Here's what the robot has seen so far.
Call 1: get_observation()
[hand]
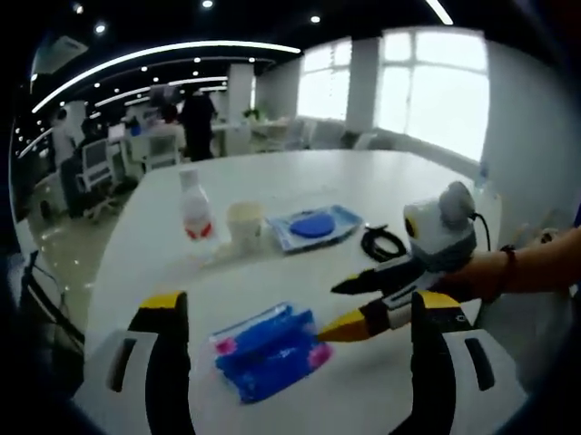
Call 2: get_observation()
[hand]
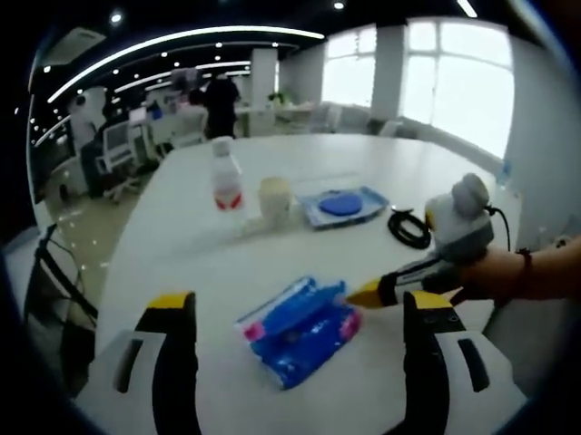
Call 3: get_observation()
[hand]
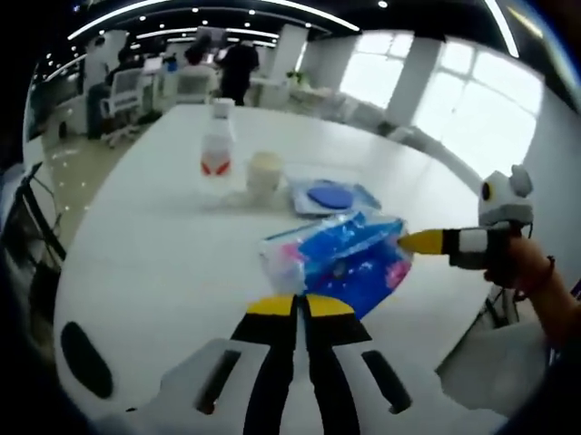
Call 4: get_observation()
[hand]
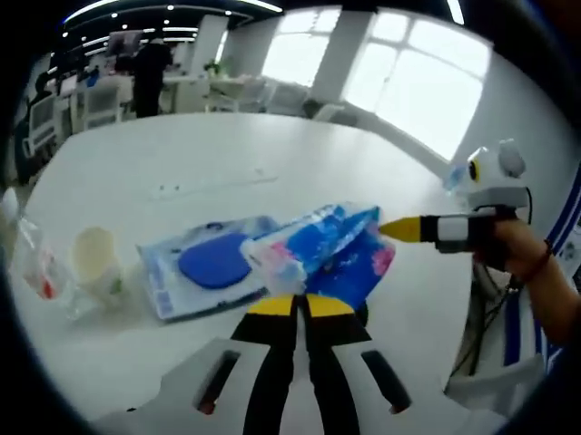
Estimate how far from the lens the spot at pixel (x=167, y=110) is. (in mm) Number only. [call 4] 2141
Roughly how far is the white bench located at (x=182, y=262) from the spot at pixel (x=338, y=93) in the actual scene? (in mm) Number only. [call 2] 4370
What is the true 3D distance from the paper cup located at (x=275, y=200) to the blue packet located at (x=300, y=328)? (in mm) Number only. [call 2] 213
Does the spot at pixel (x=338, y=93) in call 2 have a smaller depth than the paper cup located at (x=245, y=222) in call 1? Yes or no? no
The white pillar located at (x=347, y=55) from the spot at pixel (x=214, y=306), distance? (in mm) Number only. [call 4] 3160
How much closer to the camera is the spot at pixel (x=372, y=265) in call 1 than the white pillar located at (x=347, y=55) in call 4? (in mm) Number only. 1705
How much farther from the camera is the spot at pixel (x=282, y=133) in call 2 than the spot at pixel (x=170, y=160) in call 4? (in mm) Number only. 2643
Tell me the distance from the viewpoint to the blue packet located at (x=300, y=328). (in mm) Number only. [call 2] 183
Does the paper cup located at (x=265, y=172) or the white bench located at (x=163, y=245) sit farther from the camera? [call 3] paper cup
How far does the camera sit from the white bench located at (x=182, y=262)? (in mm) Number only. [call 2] 276
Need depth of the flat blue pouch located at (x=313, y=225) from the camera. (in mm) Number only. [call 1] 440
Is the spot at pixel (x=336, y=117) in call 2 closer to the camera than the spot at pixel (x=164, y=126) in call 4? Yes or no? no
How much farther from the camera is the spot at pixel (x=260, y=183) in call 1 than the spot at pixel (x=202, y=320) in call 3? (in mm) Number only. 496
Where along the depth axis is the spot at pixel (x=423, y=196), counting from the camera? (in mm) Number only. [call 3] 631
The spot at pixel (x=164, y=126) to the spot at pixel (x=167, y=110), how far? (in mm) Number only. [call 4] 2535
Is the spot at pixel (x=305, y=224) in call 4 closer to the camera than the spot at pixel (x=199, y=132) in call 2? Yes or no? yes
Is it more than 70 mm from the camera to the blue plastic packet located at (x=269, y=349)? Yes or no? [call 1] yes
